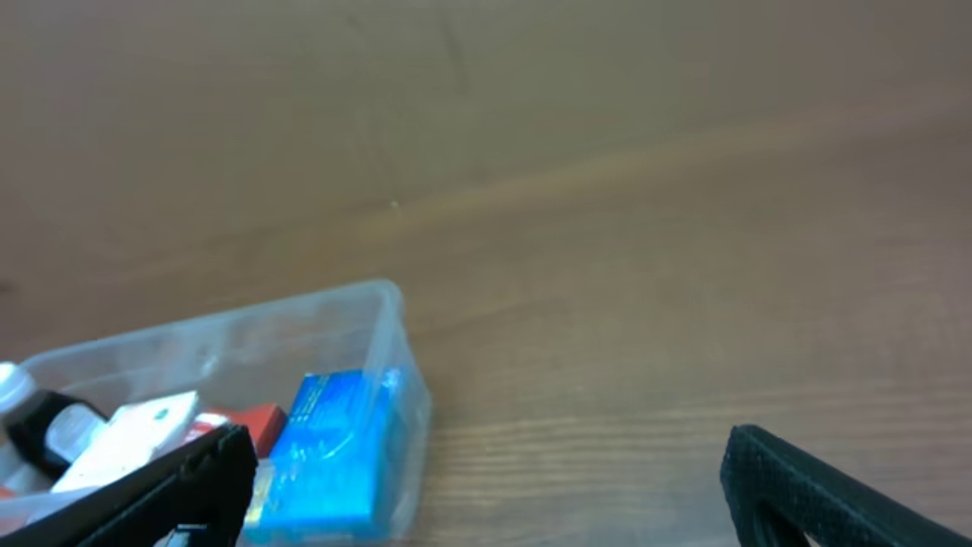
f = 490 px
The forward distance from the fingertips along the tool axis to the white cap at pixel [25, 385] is twenty centimetres.
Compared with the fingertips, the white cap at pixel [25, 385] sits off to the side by thirty-two centimetres left.
